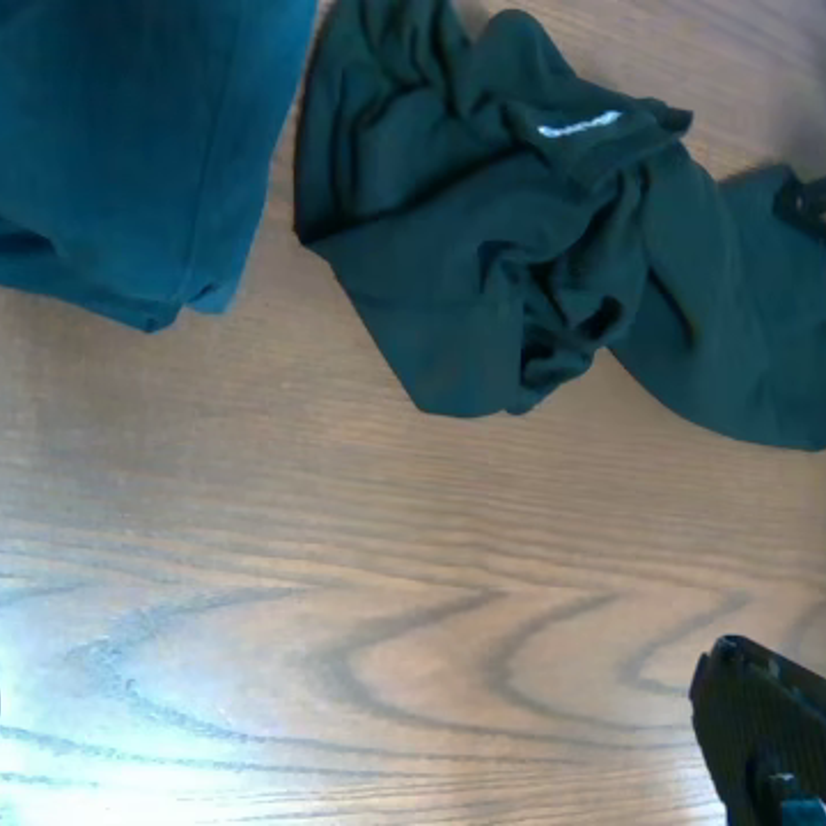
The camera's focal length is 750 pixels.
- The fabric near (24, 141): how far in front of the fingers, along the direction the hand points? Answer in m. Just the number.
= 0.19
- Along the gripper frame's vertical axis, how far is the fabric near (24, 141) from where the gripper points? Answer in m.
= up by 0.05
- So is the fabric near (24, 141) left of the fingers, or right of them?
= left
